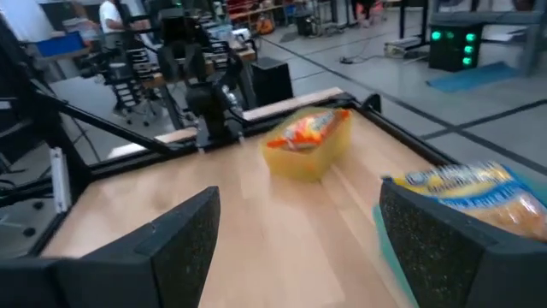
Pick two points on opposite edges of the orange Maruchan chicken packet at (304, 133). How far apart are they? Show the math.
Actual size: about 15.0 cm
Opposite edges: (268, 146), (338, 122)
Size in pixels = sqrt((338 - 268)^2 + (146 - 122)^2) = 74 px
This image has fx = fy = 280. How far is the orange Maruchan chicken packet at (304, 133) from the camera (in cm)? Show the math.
Distance = focal length * actual size / size in pixels = 280 * 15.0 / 74 = 56.8 cm
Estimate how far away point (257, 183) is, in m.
0.58
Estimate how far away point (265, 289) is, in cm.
36.1
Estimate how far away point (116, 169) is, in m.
0.76
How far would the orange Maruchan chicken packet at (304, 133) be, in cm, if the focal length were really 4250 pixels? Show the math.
Distance = focal length * actual size / size in pixels = 4250 * 15.0 / 74 = 861.5 cm
